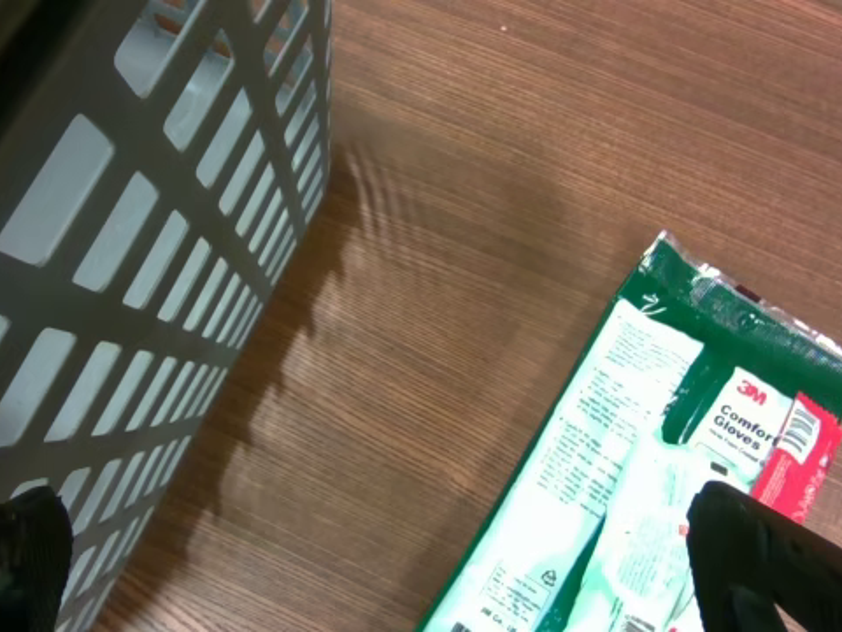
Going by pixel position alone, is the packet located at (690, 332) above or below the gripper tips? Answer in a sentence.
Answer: In the image, the packet located at (690, 332) is above the gripper tips.
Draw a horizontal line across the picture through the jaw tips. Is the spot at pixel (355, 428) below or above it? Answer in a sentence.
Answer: In the picture, the spot at pixel (355, 428) is above the jaw tips.
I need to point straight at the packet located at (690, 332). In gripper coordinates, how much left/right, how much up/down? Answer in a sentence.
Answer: Aligning the claw with the packet located at (690, 332) in the end effector's frame takes 16.9 cm right and 7.7 cm down.
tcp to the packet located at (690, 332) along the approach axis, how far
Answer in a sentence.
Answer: Counting only the direction the gripper points, the packet located at (690, 332) is ahead of the jaw tips by 21.5 cm.
